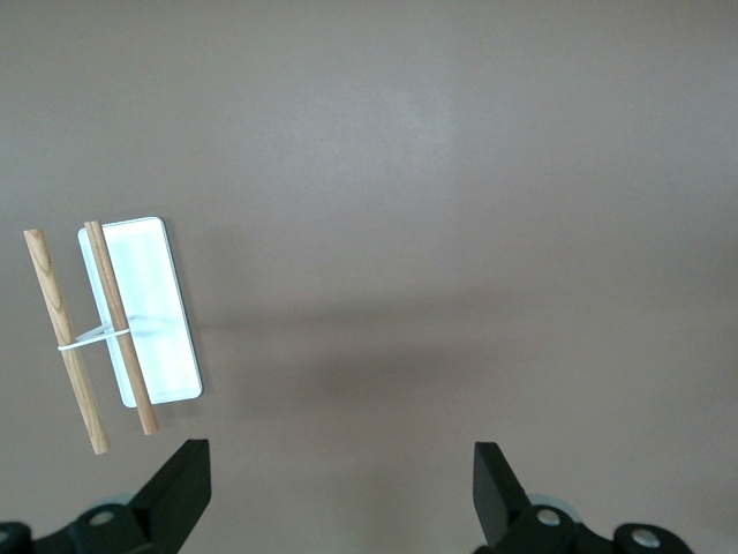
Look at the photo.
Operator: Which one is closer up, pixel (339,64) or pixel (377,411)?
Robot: pixel (339,64)
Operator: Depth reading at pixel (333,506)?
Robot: ~62.1 centimetres
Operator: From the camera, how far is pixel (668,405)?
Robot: ~59.8 centimetres
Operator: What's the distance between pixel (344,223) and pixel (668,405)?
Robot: ~49.7 centimetres
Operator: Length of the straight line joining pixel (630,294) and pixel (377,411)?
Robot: ~36.0 centimetres
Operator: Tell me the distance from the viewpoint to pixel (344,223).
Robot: ~54.8 centimetres
